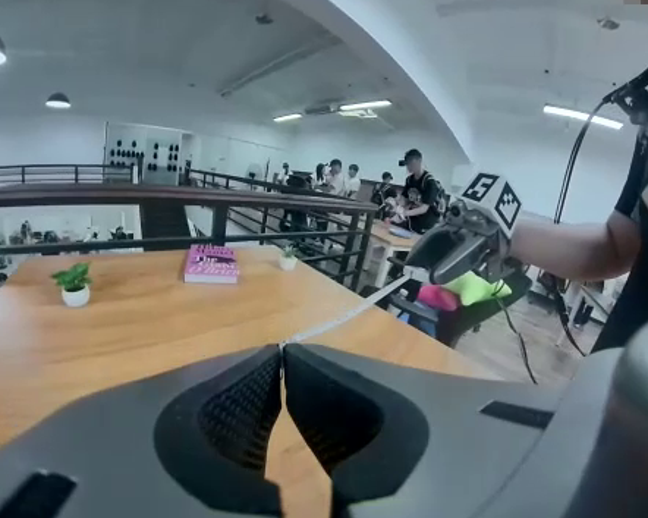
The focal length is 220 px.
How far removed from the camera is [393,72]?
4.857 ft

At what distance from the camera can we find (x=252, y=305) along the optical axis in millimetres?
550

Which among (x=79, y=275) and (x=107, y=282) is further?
(x=107, y=282)

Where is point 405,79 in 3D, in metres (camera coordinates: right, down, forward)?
(0.774, -1.503, 1.567)

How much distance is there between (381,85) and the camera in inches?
149.61

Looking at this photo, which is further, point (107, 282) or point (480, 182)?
point (107, 282)

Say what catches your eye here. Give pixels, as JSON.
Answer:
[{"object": "tape", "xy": [358, 310]}]

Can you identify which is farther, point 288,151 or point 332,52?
point 288,151

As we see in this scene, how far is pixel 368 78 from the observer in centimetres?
359.7

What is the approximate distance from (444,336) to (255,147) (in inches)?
235.36

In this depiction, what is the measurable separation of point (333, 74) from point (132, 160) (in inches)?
252.14

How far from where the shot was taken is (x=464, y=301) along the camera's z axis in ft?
3.234

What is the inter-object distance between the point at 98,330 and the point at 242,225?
3239mm

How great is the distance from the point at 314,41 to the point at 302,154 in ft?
10.298

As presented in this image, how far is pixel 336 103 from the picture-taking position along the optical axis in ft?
15.110

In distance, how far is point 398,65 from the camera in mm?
1361

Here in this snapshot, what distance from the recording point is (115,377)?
232 millimetres

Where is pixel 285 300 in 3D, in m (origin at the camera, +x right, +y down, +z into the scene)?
(-0.107, 0.117, 0.617)
